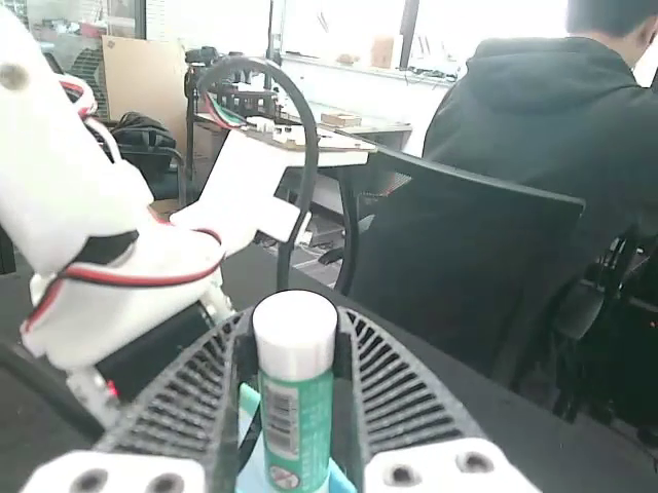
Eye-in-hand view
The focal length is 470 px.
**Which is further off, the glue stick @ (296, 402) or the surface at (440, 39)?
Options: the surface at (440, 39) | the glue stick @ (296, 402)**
the surface at (440, 39)

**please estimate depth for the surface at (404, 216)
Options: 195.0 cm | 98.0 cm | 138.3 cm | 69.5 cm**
69.5 cm

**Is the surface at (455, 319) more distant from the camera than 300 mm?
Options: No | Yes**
Yes

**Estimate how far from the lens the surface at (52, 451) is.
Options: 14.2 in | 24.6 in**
14.2 in

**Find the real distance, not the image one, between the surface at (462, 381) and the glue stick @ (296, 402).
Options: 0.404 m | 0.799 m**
0.404 m

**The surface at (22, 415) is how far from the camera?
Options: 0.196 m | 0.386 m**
0.386 m

